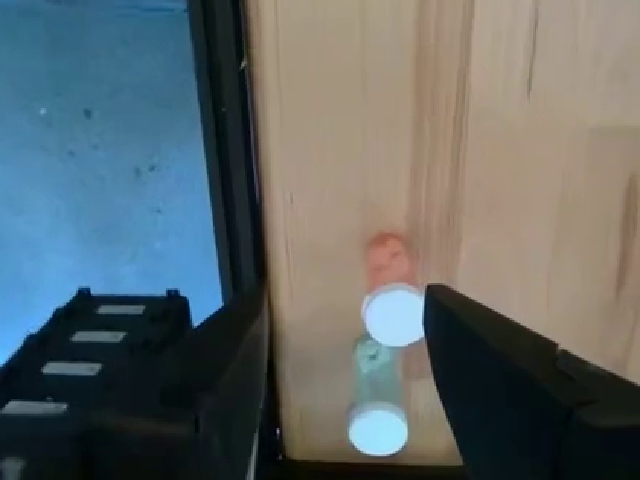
Prompt: How wide should I open the fingers to get around the white cap at (377, 424), in cm?
Response: Around 2.6 cm

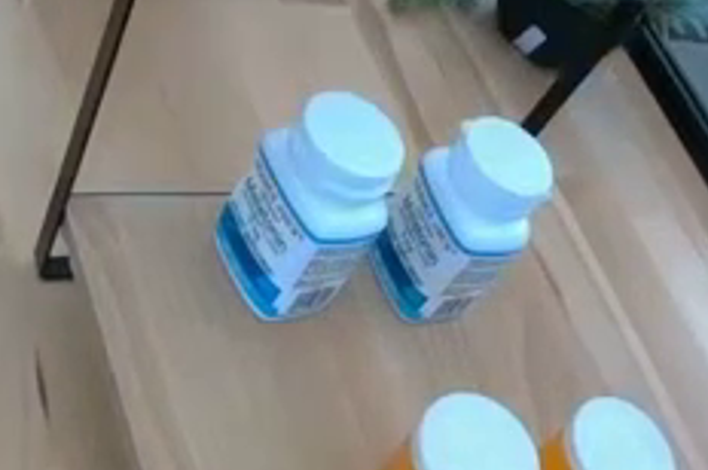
Prompt: How wide should I open the fingers to get around the white-capped bottle at (306, 215), in cm?
Response: Around 5.1 cm

